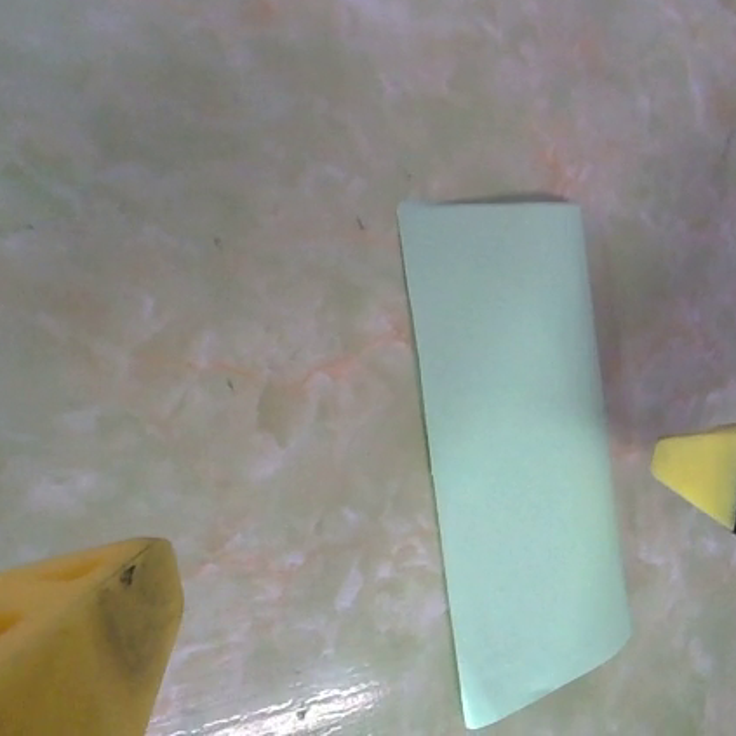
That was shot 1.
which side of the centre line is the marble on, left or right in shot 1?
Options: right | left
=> left
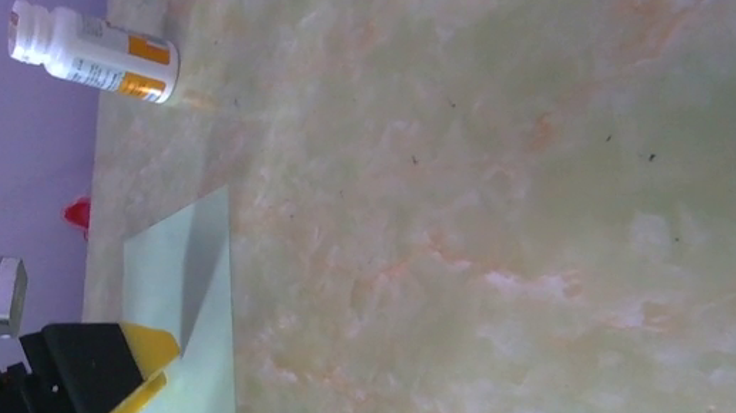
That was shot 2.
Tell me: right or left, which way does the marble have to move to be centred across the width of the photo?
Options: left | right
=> left
